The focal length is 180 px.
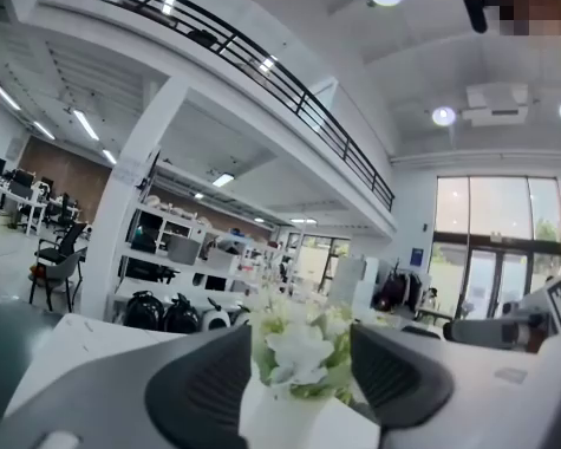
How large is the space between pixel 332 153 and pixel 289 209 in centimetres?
264.1

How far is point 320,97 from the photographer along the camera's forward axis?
347.7cm

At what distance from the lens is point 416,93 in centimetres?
322.1

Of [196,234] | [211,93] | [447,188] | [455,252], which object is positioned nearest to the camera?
[211,93]

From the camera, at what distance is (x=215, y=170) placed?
3313 millimetres

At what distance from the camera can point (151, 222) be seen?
15.948ft

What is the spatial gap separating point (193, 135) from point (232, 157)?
0.783 meters

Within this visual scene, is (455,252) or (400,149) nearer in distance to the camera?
(455,252)

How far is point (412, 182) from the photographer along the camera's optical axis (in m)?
4.343

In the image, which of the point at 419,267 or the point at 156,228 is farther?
the point at 156,228

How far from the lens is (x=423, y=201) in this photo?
13.046 feet

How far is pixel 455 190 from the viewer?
136.76 inches

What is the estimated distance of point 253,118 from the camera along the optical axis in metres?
1.877

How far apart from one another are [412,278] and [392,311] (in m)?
0.940

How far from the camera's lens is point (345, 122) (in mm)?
3388

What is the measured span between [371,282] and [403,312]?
3.579ft

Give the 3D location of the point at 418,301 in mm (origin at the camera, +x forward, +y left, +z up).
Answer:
(3113, -3140, -1749)

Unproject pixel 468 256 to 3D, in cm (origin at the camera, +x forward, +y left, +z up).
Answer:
(283.5, -444.0, -68.6)

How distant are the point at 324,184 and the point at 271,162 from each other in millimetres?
888

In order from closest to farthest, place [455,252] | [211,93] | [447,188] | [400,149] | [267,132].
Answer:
[211,93]
[267,132]
[455,252]
[447,188]
[400,149]

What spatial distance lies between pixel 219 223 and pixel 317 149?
16.429 feet

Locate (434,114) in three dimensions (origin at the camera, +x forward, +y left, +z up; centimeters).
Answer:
(278.6, -328.9, 258.1)

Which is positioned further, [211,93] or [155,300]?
[211,93]
